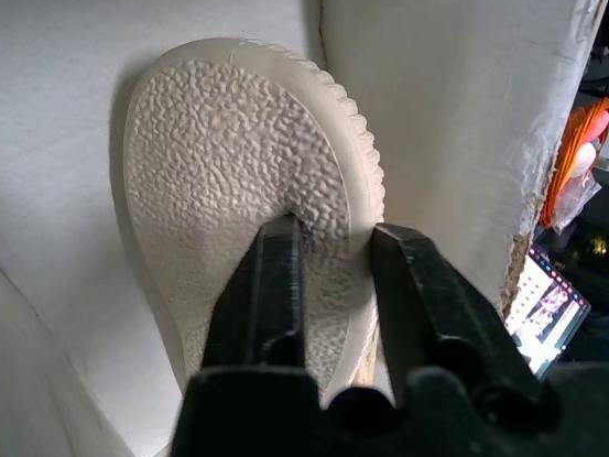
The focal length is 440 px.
the spot at x=96, y=118 vs the spot at x=291, y=187 closest ... The spot at x=291, y=187.
the pebbled underside near x=242, y=171 vs the spot at x=290, y=338 closest ... The spot at x=290, y=338.
the spot at x=224, y=42 vs the spot at x=308, y=13 closest ... The spot at x=224, y=42.
the spot at x=247, y=7 vs the spot at x=254, y=44 closest ... The spot at x=254, y=44.
